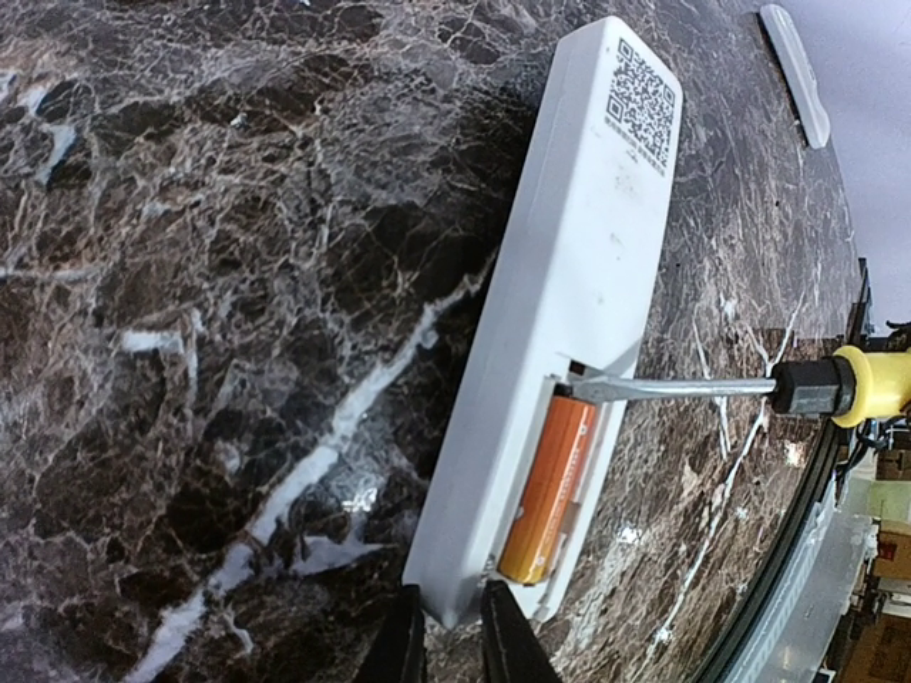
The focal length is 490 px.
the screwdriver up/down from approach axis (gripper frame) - 4cm up
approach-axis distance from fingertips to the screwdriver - 1cm
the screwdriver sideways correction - 9cm to the right
